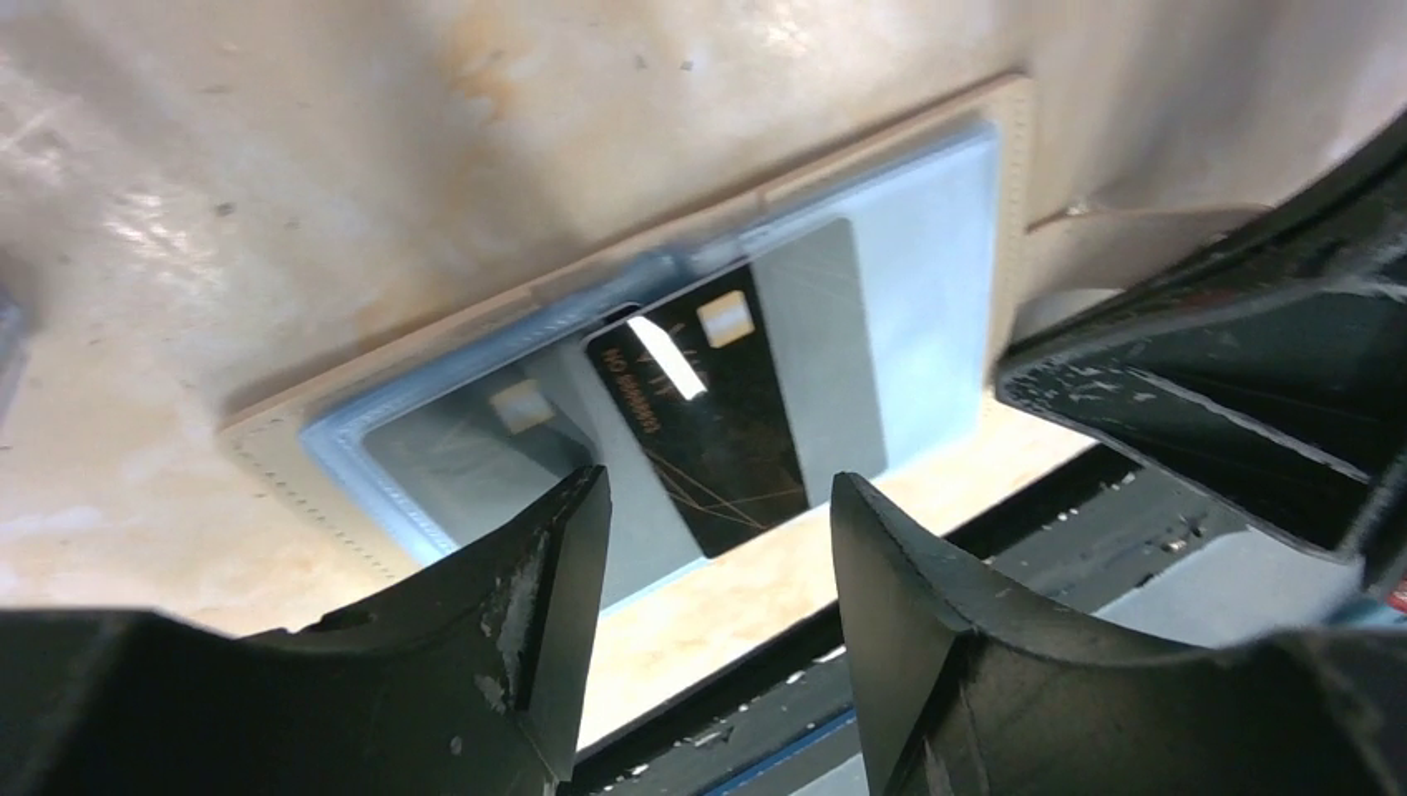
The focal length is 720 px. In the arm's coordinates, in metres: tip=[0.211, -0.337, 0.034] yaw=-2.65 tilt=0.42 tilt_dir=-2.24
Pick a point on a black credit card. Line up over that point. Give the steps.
Black credit card: pixel (681, 357)
Spot straight below the gripper: (689, 443)
Offset right in the picture ≈ -0.001 m
Offset up in the picture ≈ 0.023 m
Picture right, in the arm's axes = (cos(yaw), sin(yaw)) = (cos(-2.65), sin(-2.65)) = (-0.882, -0.472)
Picture up, in the arm's axes = (-sin(yaw), cos(yaw)) = (0.472, -0.882)
Move = offset right × picture right + offset up × picture up = -0.001 × (-0.882, -0.472) + 0.023 × (0.472, -0.882) = (0.012, -0.020) m
Target = tip + move = (0.211, -0.337) + (0.012, -0.020) = (0.223, -0.357) m
Length of the move = √(0.012² + (-0.020)²) = 0.023 m
Already lined up (within 0.02 m)? 0.023 ≥ 0.02, so no
